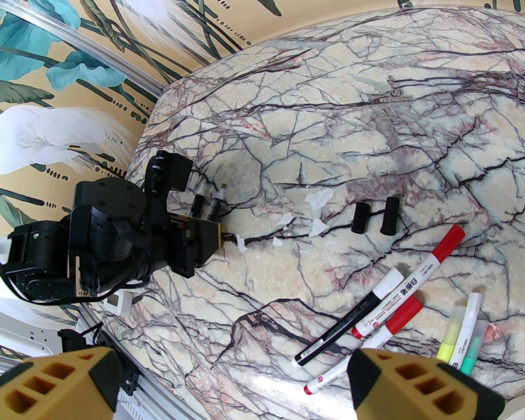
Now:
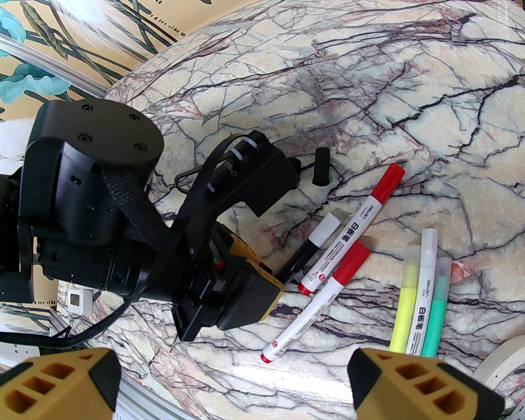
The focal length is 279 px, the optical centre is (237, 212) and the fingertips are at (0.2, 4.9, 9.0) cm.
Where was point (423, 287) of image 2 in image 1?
[460, 345]
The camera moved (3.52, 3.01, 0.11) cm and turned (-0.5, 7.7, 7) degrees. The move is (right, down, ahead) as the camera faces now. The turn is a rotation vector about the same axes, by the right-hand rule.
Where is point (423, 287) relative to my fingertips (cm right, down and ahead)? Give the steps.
In image 1: (460, 345)
Lens distortion: too large to triangulate
Depth by eye ≈ 17.3 cm
Right of the camera ≈ 14.7 cm
Down from the camera ≈ 5.9 cm
From the fingertips = (right, down, depth) − fingertips = (14.7, 5.9, 17.3) − (0.2, 4.9, 9.0) = (14.5, 1.0, 8.3) cm
Between the fingers? no
